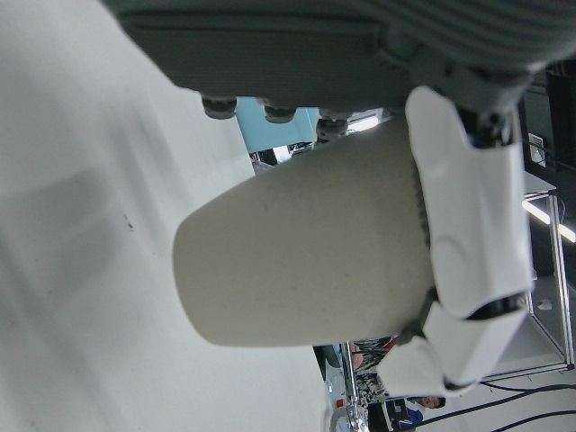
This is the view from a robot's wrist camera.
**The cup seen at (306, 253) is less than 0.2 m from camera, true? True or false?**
True

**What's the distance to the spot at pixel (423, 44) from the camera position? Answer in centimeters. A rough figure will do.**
7

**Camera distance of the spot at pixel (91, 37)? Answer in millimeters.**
246

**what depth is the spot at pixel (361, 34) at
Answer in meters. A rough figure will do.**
0.08

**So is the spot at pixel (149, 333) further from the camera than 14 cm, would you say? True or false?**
True

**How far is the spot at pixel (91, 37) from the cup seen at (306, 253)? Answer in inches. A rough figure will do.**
8

